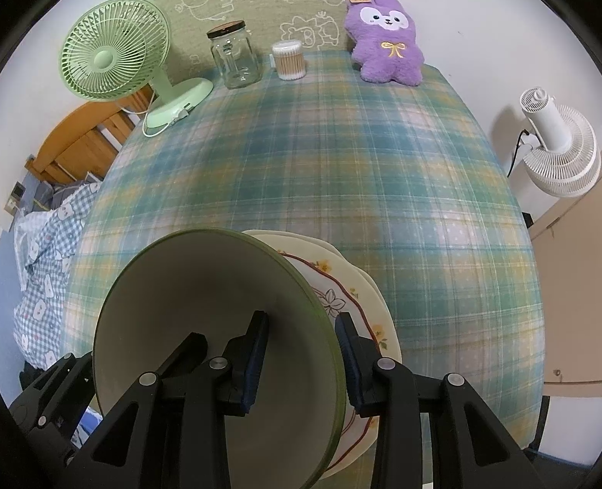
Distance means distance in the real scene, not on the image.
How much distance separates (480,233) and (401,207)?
9.9 centimetres

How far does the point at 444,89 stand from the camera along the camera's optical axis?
325 millimetres

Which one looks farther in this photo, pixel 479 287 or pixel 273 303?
pixel 479 287

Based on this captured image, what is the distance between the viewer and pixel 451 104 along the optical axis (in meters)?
0.303

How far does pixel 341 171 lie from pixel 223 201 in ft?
0.461

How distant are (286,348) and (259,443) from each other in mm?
60

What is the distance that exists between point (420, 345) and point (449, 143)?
10.59 inches

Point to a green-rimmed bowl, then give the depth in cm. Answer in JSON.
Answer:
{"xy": [187, 295], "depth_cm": 12.3}

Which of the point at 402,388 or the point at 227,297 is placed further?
the point at 227,297

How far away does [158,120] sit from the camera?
0.376 m

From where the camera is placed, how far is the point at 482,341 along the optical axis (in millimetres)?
163

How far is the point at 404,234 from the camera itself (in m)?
0.217

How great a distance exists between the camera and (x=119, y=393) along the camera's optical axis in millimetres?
83

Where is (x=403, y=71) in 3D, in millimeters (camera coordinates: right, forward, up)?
(179, 306, 310)

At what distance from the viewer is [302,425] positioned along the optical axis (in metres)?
0.088

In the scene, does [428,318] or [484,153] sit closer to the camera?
[428,318]

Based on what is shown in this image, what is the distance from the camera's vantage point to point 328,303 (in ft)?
0.510

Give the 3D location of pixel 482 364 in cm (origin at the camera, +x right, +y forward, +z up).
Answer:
(17.3, 15.3, -11.1)
